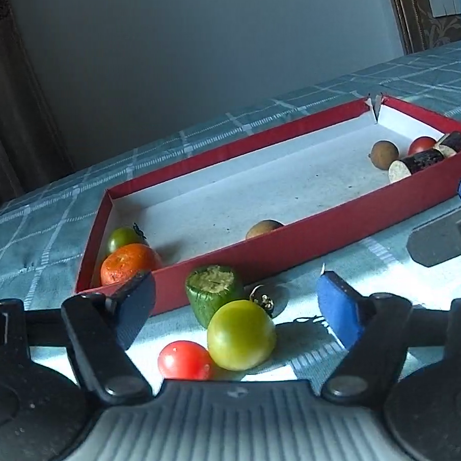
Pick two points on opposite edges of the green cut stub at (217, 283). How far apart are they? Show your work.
Actual span ≈ 3.3 cm
Endpoints: (191, 307), (234, 269)
Span in pixels = sqrt((234 - 191)^2 + (307 - 269)^2) = 57 px
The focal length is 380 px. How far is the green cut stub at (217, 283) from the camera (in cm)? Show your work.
Depth = focal length * actual span / span in pixels = 380 * 3.3 / 57 = 22.0 cm
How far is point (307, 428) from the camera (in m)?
0.05
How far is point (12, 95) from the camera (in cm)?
107.2
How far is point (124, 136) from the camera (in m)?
1.30
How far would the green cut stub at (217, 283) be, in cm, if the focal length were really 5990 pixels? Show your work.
Depth = focal length * actual span / span in pixels = 5990 * 3.3 / 57 = 346.8 cm
